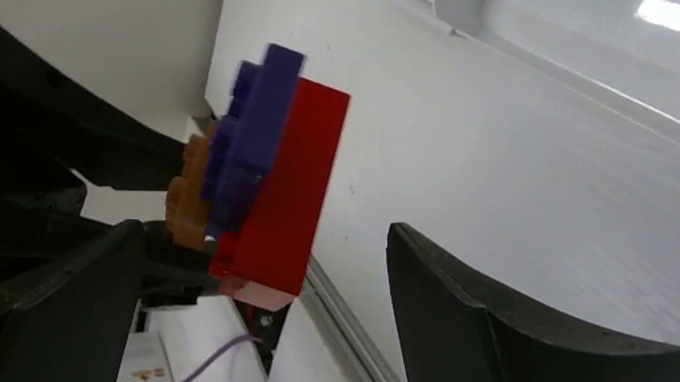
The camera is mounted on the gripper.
On a centred gripper, which side is a bumper pad against the tan lego seen at (187, 211) least needed, right or left? Answer: right
Would turning the camera to the left make the tan lego seen at (187, 211) drift toward the edge of the frame? Answer: no
